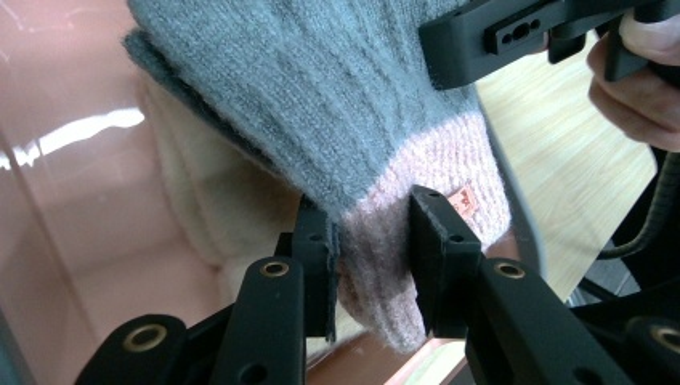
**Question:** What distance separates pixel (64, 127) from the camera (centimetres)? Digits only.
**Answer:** 15.7

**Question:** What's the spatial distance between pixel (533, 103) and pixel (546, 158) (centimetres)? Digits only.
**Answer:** 6.5

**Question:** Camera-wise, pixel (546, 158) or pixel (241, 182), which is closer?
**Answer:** pixel (241, 182)

